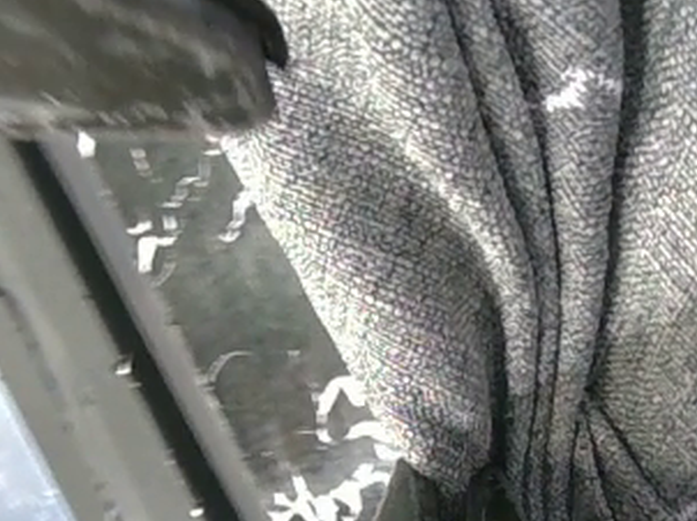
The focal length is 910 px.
Seen from the camera, pixel (301, 121) lies at a depth of 12.4 centimetres.
Along the camera's viewing axis, pixel (273, 259) is 20.0 centimetres out.
The direct distance between pixel (273, 259) and pixel (301, 121) works out to 7.9 centimetres.
The distance from the camera to pixel (527, 473) is 13.1 centimetres.
The estimated distance from pixel (21, 164) to pixel (241, 84) is 24.3 centimetres.
Of pixel (21, 164) and pixel (241, 84), the lower depth value goes to pixel (241, 84).
The range from the camera to pixel (691, 199) is 10.6 centimetres.
